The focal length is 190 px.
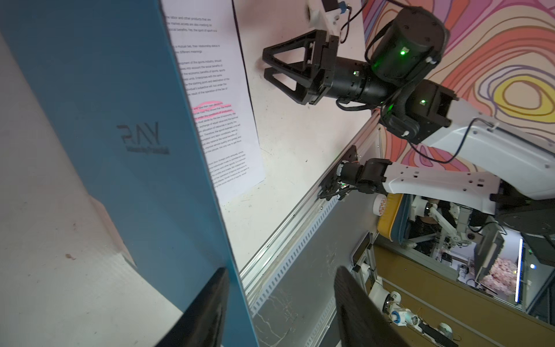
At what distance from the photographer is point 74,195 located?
221mm

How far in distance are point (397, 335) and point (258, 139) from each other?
34.9 centimetres

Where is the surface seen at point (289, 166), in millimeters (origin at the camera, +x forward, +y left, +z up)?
(459, -27, 10)

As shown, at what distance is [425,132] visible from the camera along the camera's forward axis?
30.9cm

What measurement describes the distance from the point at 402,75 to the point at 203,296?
0.331 meters

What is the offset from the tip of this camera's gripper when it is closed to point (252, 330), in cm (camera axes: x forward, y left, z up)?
(1.0, 1.3, -3.0)

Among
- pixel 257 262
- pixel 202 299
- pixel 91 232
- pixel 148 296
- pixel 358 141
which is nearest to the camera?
pixel 202 299

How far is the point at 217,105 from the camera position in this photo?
31.5 centimetres

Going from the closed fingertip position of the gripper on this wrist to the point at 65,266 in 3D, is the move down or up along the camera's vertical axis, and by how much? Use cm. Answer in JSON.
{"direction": "down", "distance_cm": 5.3}

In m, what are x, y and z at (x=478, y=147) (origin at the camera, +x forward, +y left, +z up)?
(0.294, -0.305, 0.033)

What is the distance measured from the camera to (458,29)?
48.8 centimetres

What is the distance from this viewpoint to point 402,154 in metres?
0.781

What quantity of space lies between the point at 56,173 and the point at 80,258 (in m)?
0.099

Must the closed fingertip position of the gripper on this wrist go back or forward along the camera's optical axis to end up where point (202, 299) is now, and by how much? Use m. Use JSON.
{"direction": "back", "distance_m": 0.022}

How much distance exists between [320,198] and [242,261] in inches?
10.56

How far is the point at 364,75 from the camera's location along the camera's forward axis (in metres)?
0.296

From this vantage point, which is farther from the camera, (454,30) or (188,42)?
(454,30)

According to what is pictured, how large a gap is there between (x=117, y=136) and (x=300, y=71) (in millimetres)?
241

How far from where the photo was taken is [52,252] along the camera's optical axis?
0.712ft

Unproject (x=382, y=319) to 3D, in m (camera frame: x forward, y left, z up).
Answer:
(0.064, -0.034, -0.046)

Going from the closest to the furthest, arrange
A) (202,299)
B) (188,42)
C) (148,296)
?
(202,299) < (188,42) < (148,296)

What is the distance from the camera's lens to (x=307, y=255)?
57.5 cm

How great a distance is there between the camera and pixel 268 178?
1.379 feet

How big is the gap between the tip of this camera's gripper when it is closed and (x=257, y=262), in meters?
0.376

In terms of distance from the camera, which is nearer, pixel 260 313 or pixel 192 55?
pixel 192 55

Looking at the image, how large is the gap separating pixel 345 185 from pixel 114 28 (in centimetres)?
66.8

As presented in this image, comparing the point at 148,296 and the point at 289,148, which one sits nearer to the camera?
the point at 148,296
